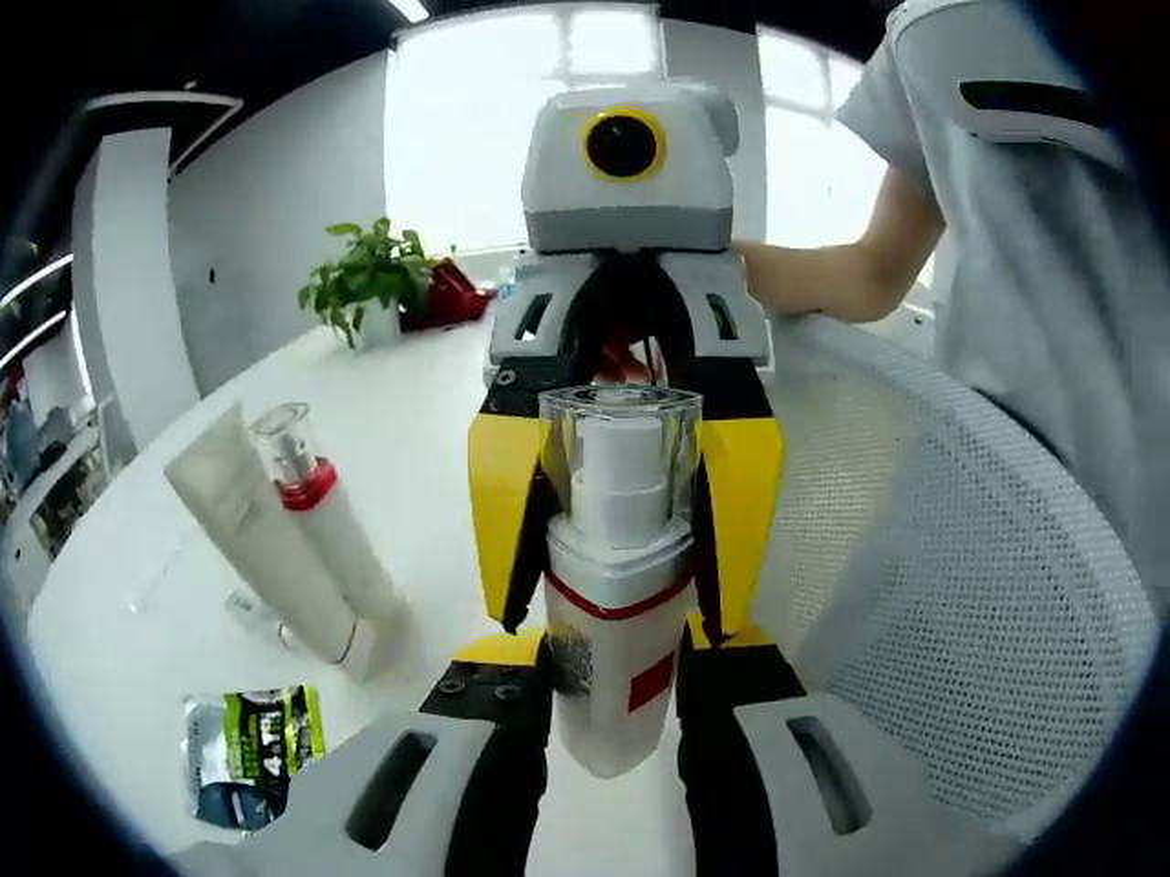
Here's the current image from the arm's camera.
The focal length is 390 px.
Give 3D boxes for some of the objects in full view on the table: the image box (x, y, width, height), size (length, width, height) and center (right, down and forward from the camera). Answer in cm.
white squeeze tube: [541, 386, 161, 392], [4.4, 3.2, 20.4], [0.9, 9.2, 10.7] cm

